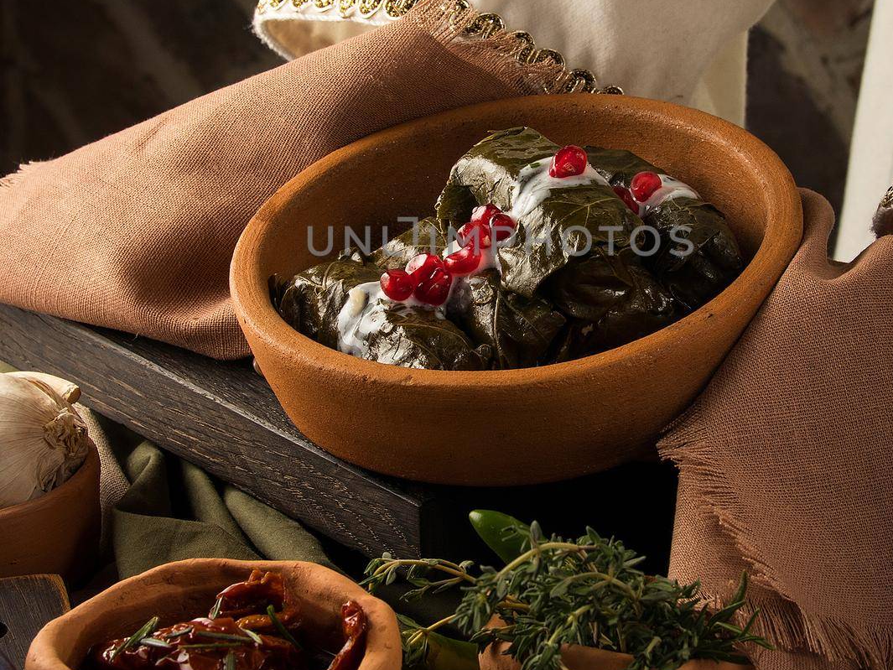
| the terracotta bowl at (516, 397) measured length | 20.2 centimeters |
